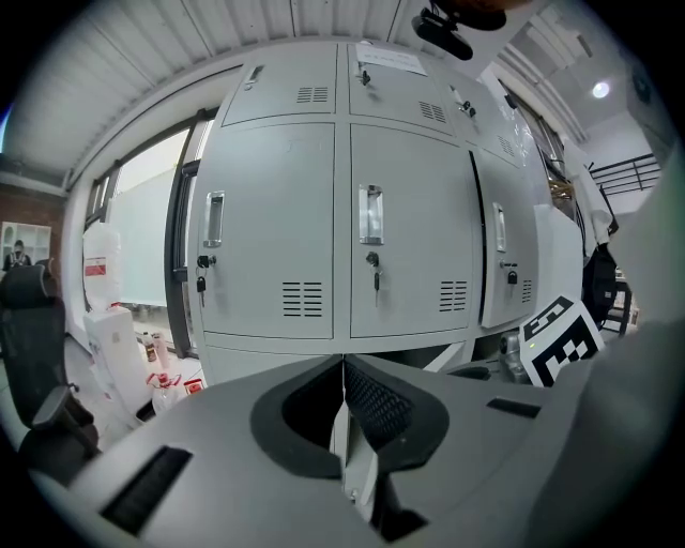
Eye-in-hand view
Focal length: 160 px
the spot at (263, 287) distance from lens: 26.2 cm
nearer of the spot at (486, 339) and the spot at (337, 334): The spot at (337, 334)
the spot at (337, 334) distance from the spot at (329, 171): 29.0 cm
the spot at (329, 171) range from camera: 25.9 cm
distance from camera to the spot at (457, 177): 27.5 cm
camera range to the spot at (322, 338): 27.2 cm
the spot at (438, 278) camera depth: 28.1 cm
